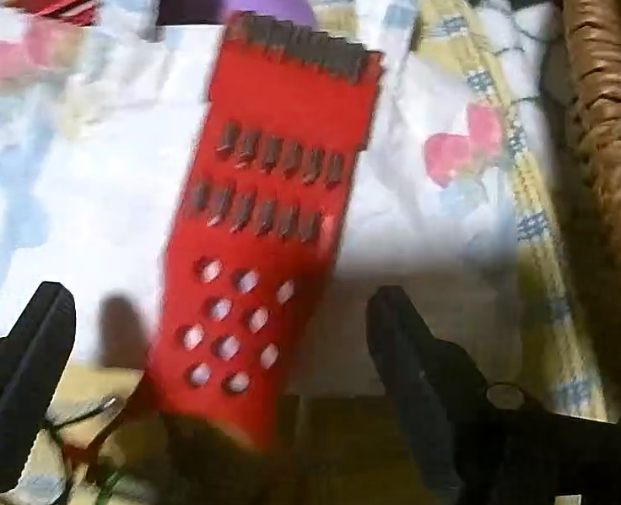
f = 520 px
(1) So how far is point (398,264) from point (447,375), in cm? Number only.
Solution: 7.2
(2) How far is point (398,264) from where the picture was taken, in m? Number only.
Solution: 0.158
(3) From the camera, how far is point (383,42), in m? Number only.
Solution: 0.168
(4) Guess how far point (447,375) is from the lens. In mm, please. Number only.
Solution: 88
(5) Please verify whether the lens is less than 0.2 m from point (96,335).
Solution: yes
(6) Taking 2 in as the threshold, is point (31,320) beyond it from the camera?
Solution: yes
